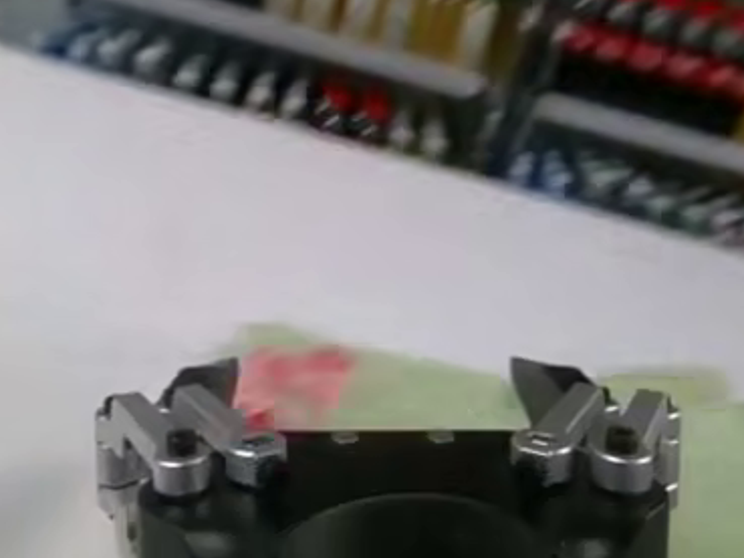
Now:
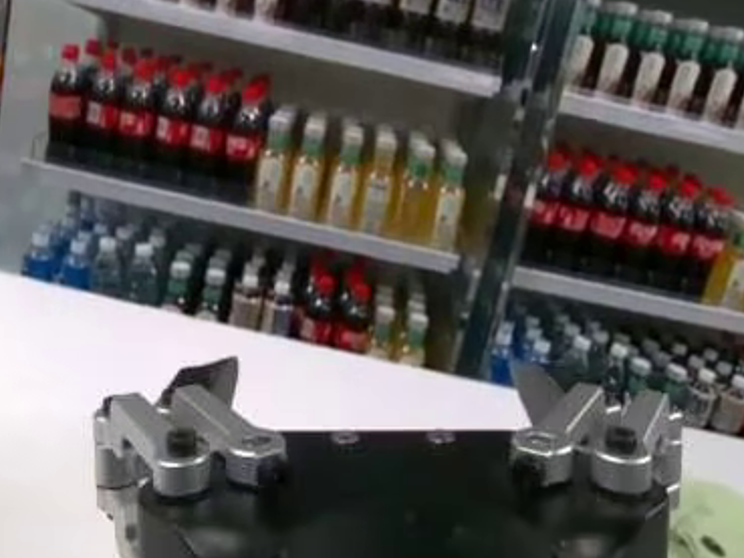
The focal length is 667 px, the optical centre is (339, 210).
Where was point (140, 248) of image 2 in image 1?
[144, 54]
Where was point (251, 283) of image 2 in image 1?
[261, 95]
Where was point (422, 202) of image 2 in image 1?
[448, 19]
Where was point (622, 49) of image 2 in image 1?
out of view
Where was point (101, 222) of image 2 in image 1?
[103, 25]
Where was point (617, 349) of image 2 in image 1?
[639, 186]
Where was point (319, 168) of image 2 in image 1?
out of view
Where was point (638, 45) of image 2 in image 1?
out of view
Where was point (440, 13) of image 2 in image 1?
out of view
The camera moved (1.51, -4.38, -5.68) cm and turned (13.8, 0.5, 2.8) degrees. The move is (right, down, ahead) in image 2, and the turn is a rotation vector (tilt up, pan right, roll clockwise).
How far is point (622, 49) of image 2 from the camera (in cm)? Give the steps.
In image 1: out of view, so can't triangulate
Estimated depth: about 132.0 cm
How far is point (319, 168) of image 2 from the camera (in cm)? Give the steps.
In image 1: out of view, so can't triangulate
Estimated depth: about 134.9 cm
